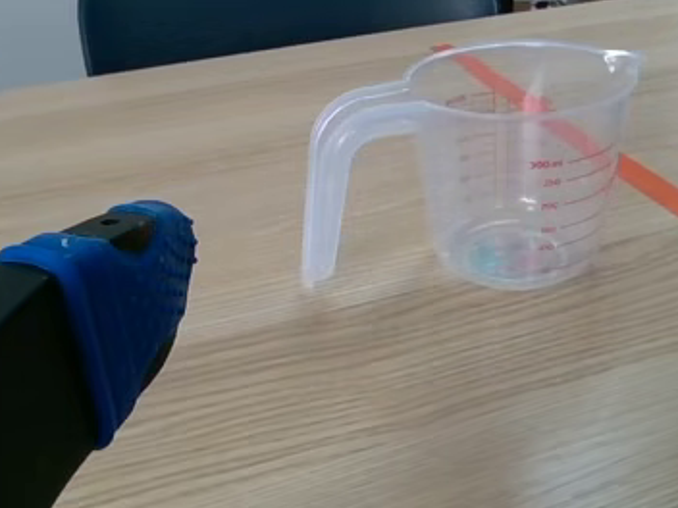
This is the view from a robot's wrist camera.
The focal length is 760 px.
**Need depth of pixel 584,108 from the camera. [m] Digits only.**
0.267

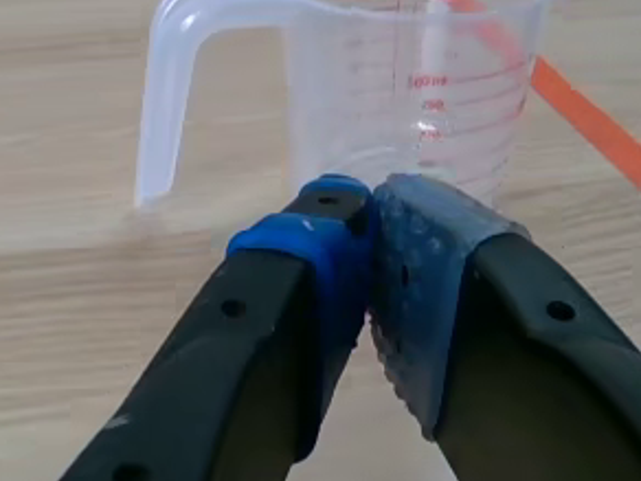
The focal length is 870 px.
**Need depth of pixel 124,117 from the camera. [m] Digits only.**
0.379

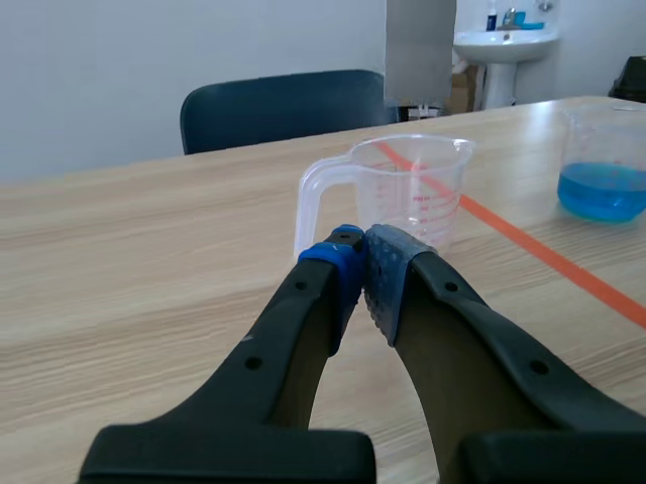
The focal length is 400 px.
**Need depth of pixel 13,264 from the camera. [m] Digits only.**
0.372

